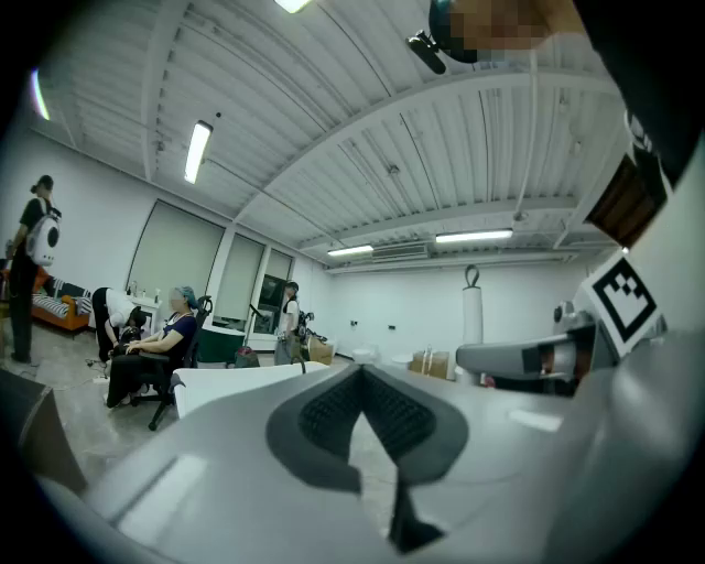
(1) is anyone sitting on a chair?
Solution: Yes, one person on the left.
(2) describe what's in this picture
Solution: A fisheye view past a grey gripper with dark ridged jaws into a white-walled room with several people, an orange sofa, an office chair and ceiling lights.
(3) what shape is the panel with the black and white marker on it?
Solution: It's square.
(4) Note to self: check how much farther the spot at pixel <464, 270> is from the camera than the spot at <248, 380>. No need to be exact. Reply in plain English.
Solution: Around 2.2 meters, I think.
(5) Please determine how far apart the spot at pixel <464, 270> and the spot at <248, 380> are. No need to be exact. Reply in plain English.
Solution: 4.0 meters or so.
(6) depth from camera for the spot at pixel <431, 257>
No need to be exact. Reply in plain English.
Solution: It's about 3.6 meters away.
